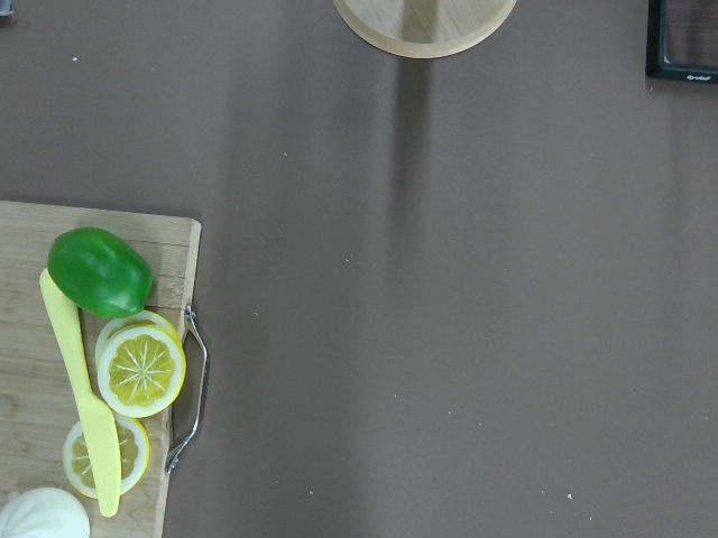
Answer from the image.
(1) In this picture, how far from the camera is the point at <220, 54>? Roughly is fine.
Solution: Estimated at 40 centimetres.
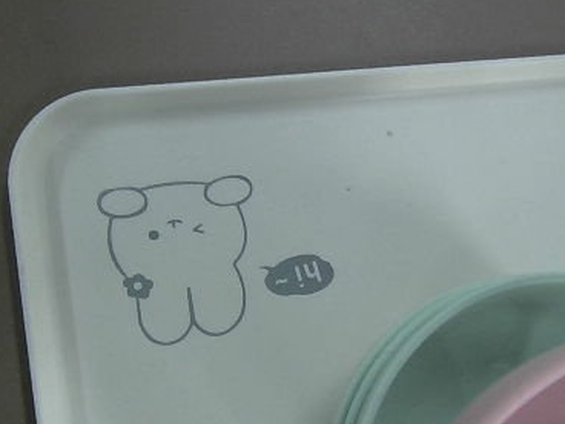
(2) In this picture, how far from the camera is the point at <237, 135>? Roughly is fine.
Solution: Estimated at 30 centimetres.
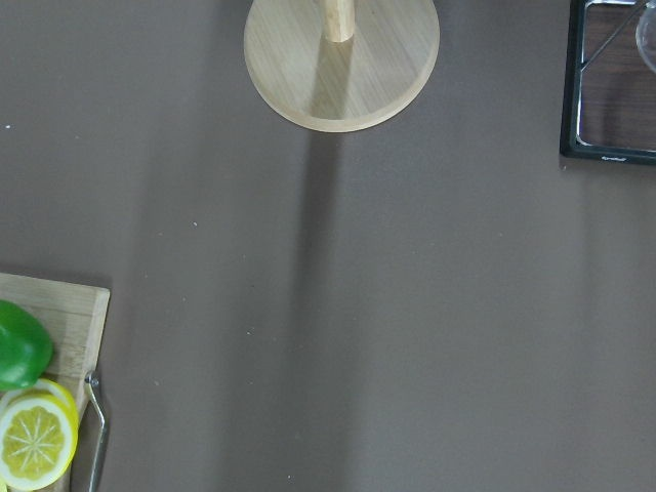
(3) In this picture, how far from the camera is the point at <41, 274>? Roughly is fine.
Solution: Estimated at 36 centimetres.
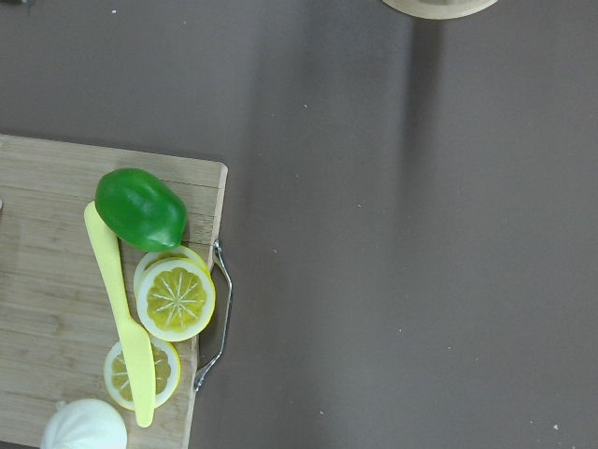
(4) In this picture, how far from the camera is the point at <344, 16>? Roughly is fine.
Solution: Estimated at 35 centimetres.
